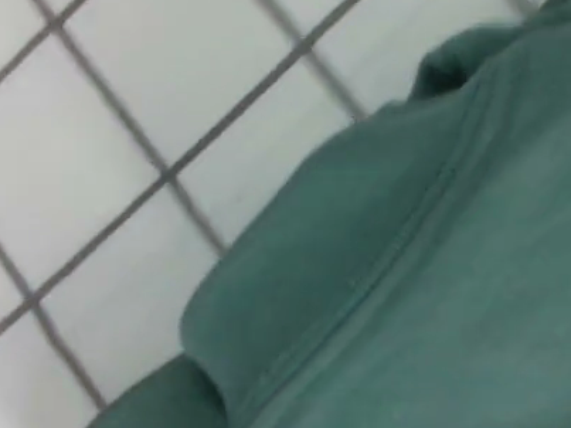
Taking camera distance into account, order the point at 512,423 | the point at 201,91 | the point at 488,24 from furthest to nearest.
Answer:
the point at 201,91, the point at 488,24, the point at 512,423

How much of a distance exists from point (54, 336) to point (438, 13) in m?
0.11

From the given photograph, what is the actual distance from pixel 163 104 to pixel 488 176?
100mm

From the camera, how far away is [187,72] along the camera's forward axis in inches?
11.96

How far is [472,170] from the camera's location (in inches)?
9.12

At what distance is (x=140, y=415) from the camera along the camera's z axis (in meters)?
0.27

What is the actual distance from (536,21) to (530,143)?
0.03 m

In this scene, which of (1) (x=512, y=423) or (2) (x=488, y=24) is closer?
(1) (x=512, y=423)

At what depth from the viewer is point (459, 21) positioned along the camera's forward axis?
27.4cm

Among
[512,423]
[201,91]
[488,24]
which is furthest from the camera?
[201,91]

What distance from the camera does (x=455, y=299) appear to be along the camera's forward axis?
230 millimetres

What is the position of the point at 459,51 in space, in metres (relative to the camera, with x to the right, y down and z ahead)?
(0.035, -0.033, 0.262)

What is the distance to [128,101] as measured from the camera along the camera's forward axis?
1.015 ft

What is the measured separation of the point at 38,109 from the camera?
1.052 ft

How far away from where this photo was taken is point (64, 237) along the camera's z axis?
0.31m

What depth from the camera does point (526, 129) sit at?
22.8 centimetres

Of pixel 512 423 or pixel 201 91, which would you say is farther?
pixel 201 91

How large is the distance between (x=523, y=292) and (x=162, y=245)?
99mm

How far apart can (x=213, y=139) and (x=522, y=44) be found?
0.280 feet

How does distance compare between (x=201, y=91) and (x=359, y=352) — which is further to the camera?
(x=201, y=91)

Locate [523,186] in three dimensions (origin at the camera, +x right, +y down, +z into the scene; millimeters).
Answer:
(42, -5, 227)

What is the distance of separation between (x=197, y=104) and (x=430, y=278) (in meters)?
0.09

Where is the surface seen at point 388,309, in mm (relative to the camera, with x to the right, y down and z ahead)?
(18, 17, 234)
